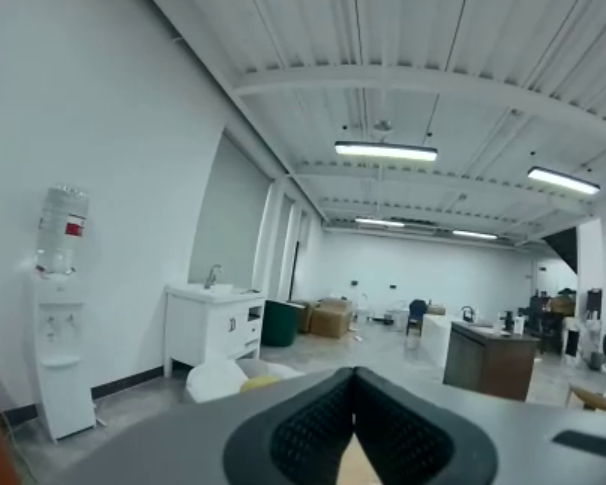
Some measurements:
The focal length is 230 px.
As far as I can tell, pixel column 453, row 215 is 4.04 m from the camera.
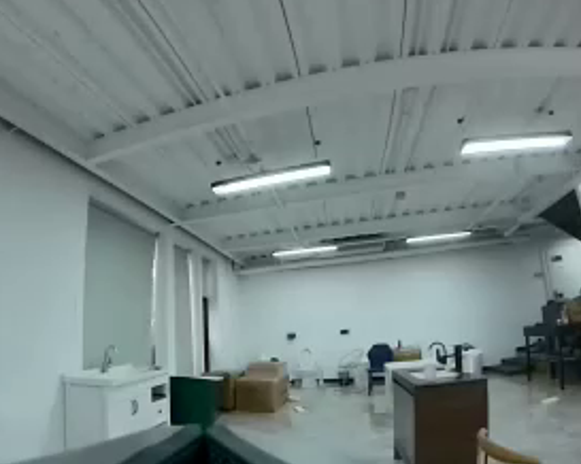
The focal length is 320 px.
As far as I can tell, pixel column 296, row 282 is 5.56 m from the camera.
